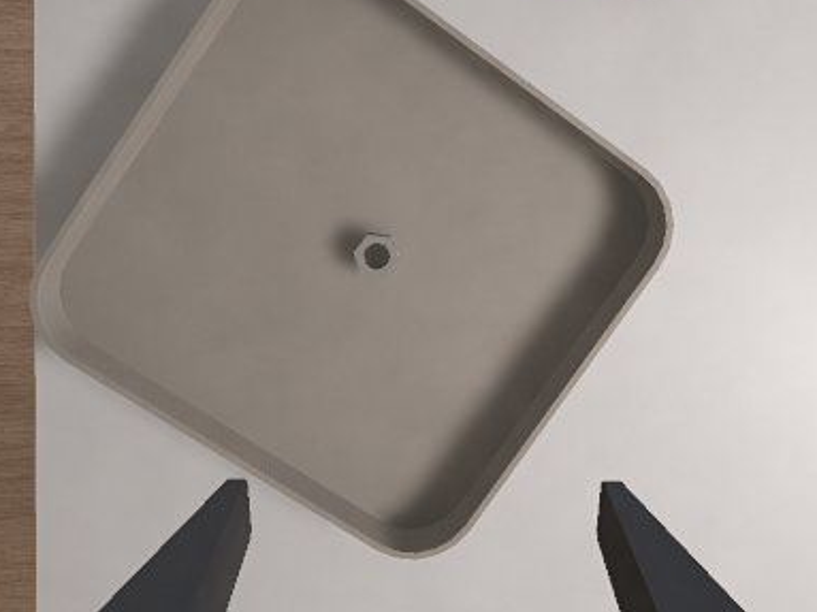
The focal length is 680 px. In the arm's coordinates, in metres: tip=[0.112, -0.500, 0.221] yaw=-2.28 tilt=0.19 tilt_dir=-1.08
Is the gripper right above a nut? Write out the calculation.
Nut: at (382, 267)
Where the gripper would land: (393, 268)
Offset right in the image ≈ -0.006 m
Offset up in the image ≈ 0.003 m
Image right, in the arm's axes = (cos(yaw), sin(yaw)) = (cos(-2.28), sin(-2.28)) = (-0.651, -0.759)
Image up, in the arm's axes = (-sin(yaw), cos(yaw)) = (0.759, -0.651)
Move = offset right × image right + offset up × image up = -0.006 × (-0.651, -0.759) + 0.003 × (0.759, -0.651) = (0.006, 0.003) m
Target = tip + move = (0.112, -0.500) + (0.006, 0.003) = (0.118, -0.497) m
Distance to move = √(0.006² + 0.003²) = 0.007 m
Lined up (within 0.02 m)? 0.007 < 0.02, so yes
